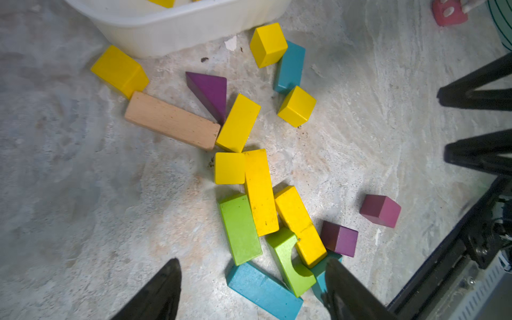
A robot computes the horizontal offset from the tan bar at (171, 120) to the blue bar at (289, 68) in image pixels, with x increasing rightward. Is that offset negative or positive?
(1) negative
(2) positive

2

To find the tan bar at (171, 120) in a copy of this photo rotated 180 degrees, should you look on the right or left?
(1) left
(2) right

2

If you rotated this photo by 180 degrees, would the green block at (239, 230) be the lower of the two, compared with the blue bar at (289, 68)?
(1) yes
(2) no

2

